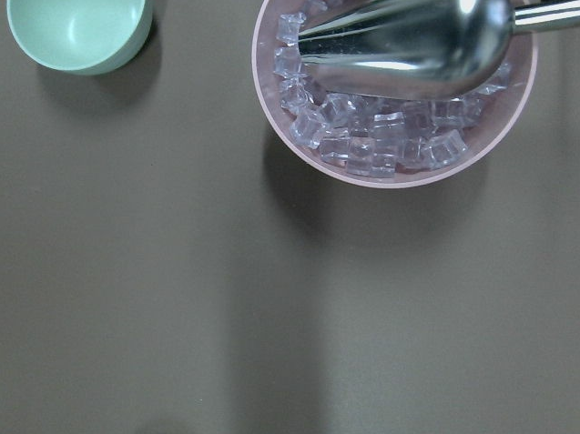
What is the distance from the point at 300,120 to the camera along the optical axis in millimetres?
333

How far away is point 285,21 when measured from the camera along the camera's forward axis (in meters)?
0.331

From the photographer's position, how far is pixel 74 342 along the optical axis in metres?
0.412

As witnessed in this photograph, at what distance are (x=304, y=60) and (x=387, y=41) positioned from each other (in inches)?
2.46

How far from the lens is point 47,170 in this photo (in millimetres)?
426

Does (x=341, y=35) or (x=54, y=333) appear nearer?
(x=341, y=35)

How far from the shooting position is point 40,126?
0.430 meters

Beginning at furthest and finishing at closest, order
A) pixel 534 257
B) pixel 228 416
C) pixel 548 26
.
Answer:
pixel 228 416 > pixel 534 257 > pixel 548 26

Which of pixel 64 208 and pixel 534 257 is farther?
pixel 64 208

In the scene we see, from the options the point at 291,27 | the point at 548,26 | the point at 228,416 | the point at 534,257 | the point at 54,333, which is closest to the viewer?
the point at 548,26

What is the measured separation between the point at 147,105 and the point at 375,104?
0.226m

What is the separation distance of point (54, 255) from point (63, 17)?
237 millimetres

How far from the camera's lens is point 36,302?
420 mm

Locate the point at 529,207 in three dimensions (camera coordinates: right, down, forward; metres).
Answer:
(0.211, -0.008, 0.370)

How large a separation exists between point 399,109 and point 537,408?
11.03 inches

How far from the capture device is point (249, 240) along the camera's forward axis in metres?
0.397

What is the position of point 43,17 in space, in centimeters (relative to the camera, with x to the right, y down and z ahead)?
(-23.8, -19.2, 40.4)

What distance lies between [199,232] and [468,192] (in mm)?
250

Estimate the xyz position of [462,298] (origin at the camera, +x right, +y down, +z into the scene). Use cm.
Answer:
(15.2, 7.2, 37.2)

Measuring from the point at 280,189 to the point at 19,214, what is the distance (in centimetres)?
26.9

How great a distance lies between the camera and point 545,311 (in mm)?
363

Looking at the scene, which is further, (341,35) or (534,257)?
(534,257)

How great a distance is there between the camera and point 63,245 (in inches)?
16.52
